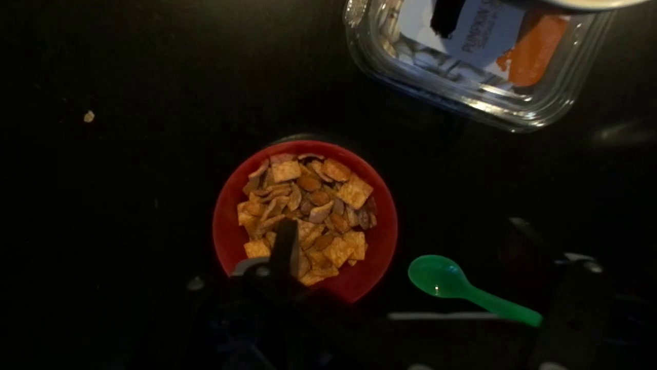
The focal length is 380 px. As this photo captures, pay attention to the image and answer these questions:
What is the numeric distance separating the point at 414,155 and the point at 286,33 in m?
0.130

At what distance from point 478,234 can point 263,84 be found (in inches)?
8.14

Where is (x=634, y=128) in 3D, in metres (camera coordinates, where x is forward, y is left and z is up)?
(0.298, -0.239, 0.047)

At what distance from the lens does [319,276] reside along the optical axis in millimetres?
293

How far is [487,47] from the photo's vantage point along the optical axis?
20.7cm

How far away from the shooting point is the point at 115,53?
0.853 feet

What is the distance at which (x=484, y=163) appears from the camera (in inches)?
11.65

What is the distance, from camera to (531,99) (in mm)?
218

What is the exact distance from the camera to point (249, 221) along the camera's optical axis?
27.2 cm

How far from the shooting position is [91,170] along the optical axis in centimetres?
27.6

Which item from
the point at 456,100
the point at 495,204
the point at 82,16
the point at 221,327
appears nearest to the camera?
the point at 221,327

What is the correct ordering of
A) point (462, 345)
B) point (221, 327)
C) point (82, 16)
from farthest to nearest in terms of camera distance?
point (82, 16)
point (221, 327)
point (462, 345)

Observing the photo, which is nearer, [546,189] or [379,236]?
[379,236]

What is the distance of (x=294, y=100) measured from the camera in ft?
0.902

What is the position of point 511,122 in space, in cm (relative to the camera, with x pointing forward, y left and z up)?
(22.0, -10.5, 3.8)

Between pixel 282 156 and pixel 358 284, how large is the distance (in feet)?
0.358

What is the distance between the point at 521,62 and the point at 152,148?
249 millimetres

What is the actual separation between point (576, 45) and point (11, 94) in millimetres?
363

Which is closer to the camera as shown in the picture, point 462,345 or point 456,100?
point 462,345

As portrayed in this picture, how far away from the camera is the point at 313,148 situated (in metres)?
0.255

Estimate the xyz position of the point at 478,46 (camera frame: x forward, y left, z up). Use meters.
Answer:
(0.207, -0.081, 0.078)

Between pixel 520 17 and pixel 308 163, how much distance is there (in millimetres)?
155

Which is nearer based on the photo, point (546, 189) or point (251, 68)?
point (251, 68)
